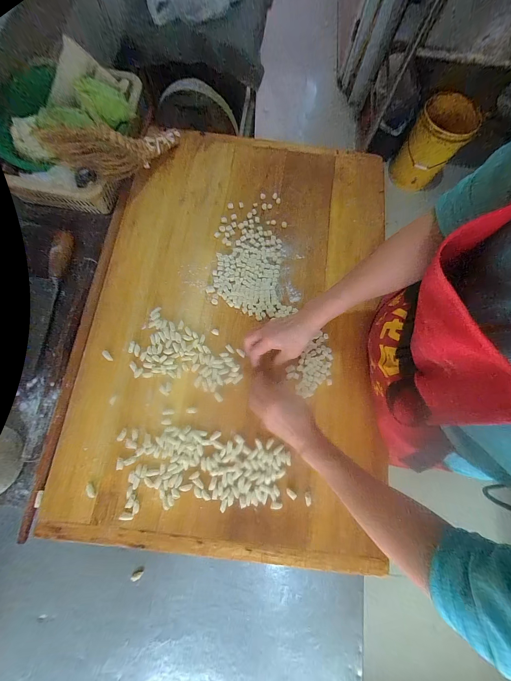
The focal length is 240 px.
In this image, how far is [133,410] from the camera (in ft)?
1.476

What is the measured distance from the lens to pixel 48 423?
440mm

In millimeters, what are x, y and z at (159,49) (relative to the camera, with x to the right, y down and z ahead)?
(-309, -938, 779)

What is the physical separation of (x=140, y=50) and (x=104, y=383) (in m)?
1.095

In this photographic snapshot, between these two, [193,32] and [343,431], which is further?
[193,32]

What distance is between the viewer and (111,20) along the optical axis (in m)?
0.750

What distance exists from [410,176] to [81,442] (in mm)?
2314

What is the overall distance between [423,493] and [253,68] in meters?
1.711

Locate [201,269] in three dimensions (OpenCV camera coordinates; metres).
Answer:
(-0.118, -0.156, 0.530)

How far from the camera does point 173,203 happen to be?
1.827 ft

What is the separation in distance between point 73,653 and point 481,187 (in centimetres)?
86.9

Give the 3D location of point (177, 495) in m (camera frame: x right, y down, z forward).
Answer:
(-0.135, 0.268, 0.418)

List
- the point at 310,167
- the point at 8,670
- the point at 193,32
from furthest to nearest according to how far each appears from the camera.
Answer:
the point at 193,32 → the point at 310,167 → the point at 8,670

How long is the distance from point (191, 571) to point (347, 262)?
26.89 inches

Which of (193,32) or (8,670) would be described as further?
(193,32)

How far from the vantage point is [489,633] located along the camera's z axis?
191 mm

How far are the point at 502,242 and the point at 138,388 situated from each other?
0.519 m

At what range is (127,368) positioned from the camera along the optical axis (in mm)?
465

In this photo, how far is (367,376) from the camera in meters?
0.473

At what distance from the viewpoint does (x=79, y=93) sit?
1.580ft

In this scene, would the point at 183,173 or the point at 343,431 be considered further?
the point at 183,173

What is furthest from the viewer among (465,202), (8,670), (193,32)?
(193,32)

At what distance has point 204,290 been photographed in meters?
0.517
